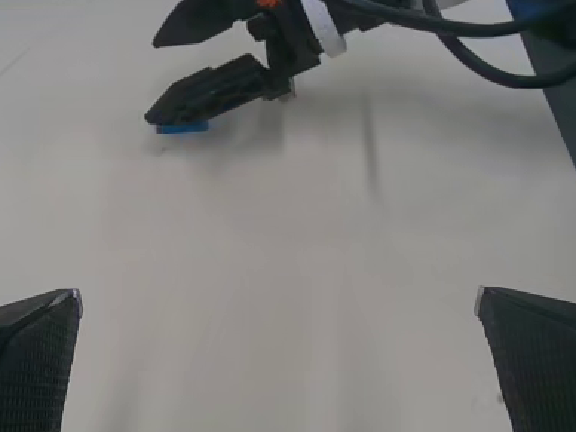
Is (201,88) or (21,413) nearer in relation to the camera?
(21,413)

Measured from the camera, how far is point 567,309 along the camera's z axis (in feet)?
0.28

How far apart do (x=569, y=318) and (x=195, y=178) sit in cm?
29.3

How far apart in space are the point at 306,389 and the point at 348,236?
0.334ft

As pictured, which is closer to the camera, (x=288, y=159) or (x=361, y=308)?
(x=361, y=308)

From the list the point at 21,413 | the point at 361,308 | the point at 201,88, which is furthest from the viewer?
the point at 201,88

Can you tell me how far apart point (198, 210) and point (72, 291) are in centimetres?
23.6

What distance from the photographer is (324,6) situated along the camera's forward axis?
1.052ft

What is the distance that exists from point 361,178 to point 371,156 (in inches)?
0.96

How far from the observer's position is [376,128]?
15.63 inches

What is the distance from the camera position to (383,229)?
32.0 cm

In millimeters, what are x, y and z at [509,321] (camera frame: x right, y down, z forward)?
(35, 17, 96)

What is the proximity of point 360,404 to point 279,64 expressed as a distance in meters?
0.21

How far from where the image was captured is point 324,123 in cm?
40.1

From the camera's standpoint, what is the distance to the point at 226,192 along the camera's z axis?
34.5 centimetres

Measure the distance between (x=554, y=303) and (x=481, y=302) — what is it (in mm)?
21

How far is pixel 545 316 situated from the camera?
0.283ft

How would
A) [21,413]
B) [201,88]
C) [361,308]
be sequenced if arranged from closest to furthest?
[21,413] < [361,308] < [201,88]

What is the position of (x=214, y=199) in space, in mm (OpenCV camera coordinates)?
(-43, -9, 340)

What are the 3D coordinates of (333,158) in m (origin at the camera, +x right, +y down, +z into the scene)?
(0.027, -0.036, 0.371)

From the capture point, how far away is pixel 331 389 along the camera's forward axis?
236 mm

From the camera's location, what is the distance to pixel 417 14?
296mm
